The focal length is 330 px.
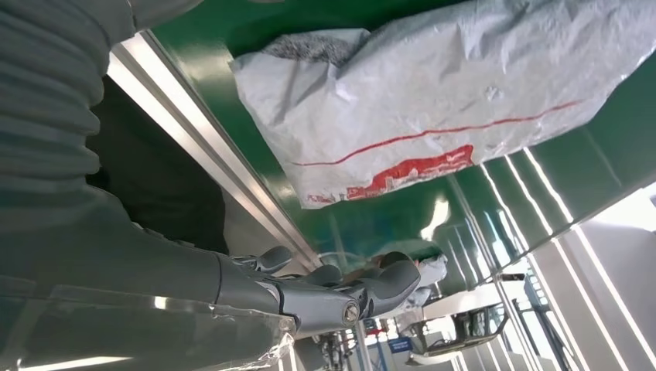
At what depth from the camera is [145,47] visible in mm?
224

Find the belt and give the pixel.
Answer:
(372, 225)

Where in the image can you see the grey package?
(456, 100)

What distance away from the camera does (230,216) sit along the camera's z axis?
36.06 inches
